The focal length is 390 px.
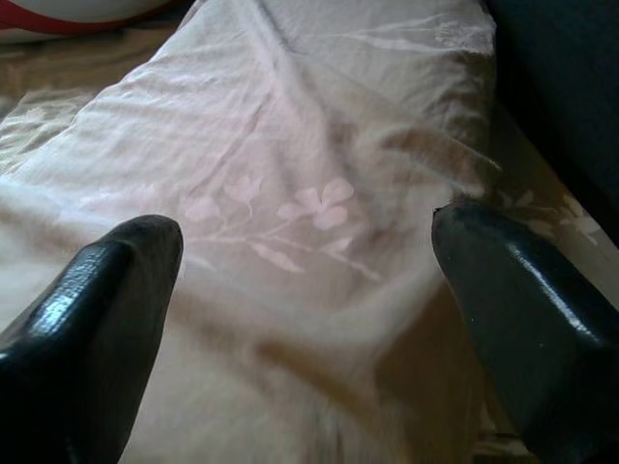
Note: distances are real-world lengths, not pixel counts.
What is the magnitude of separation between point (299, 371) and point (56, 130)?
51.7cm

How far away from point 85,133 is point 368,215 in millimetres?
252

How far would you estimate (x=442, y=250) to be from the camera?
0.099 m

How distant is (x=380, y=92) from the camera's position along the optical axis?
301 mm

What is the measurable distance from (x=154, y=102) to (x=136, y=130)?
0.039m

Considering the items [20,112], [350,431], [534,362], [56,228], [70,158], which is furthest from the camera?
[20,112]

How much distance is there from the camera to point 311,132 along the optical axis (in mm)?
270

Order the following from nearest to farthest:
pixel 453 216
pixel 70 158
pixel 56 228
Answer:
1. pixel 453 216
2. pixel 56 228
3. pixel 70 158

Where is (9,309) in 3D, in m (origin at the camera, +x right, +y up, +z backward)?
(-0.158, -0.043, -0.201)

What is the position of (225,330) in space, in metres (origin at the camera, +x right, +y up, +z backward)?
(-0.039, -0.047, -0.177)

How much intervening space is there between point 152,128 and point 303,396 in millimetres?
252

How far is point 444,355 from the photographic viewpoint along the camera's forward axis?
0.580 ft

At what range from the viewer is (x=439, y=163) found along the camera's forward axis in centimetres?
24.6

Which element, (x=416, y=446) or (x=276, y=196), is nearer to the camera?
(x=416, y=446)

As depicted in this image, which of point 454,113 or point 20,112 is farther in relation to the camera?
point 20,112

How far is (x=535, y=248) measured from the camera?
0.069 m

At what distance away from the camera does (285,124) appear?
288mm

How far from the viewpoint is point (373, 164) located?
240 millimetres

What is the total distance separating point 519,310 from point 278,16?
1.420ft

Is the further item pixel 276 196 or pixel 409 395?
pixel 276 196

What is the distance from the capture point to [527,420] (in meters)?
0.069

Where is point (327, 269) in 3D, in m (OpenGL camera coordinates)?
(0.008, -0.021, -0.196)

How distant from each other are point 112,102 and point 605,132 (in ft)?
1.461
